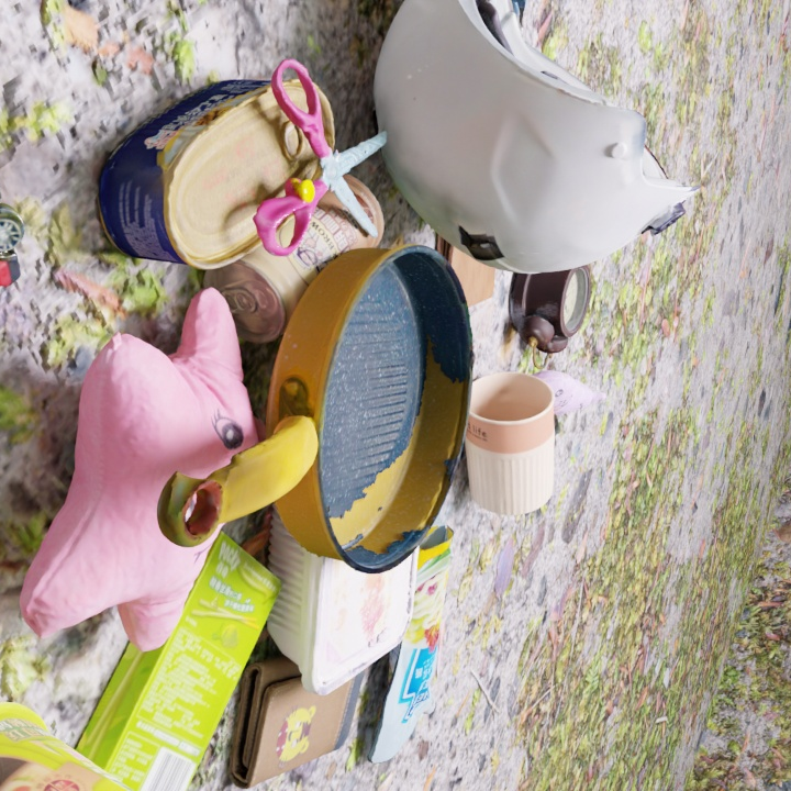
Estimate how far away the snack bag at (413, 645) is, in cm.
86.8
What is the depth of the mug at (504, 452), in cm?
93.2
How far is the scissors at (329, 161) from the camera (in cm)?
55.3
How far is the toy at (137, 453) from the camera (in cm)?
50.3
